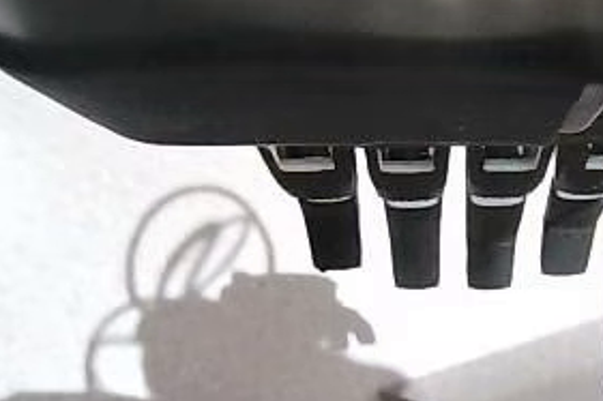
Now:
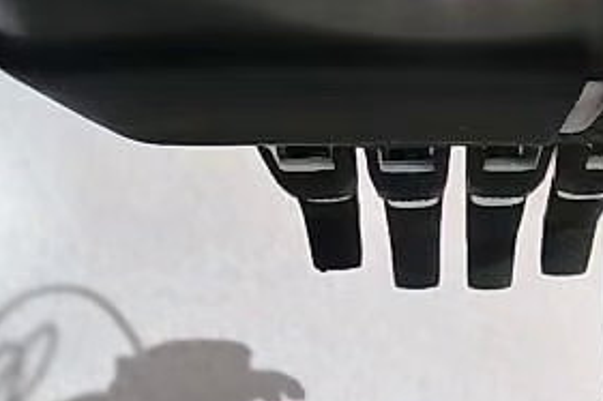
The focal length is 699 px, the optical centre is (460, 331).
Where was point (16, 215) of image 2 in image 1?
out of view
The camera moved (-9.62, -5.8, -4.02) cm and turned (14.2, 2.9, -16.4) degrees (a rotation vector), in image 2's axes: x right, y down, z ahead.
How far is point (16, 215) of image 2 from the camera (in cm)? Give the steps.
In image 1: out of view, so can't triangulate
Estimated depth ≈ 59.8 cm
